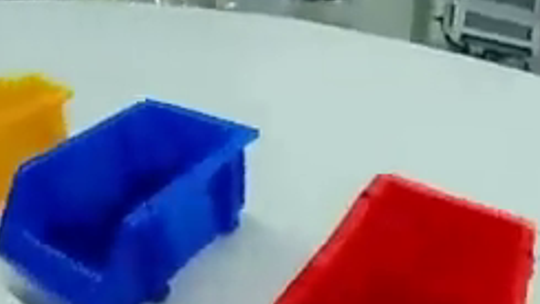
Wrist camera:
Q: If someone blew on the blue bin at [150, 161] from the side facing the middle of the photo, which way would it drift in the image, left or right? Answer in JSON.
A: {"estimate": "left"}
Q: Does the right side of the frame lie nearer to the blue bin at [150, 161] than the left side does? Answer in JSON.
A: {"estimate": "no"}
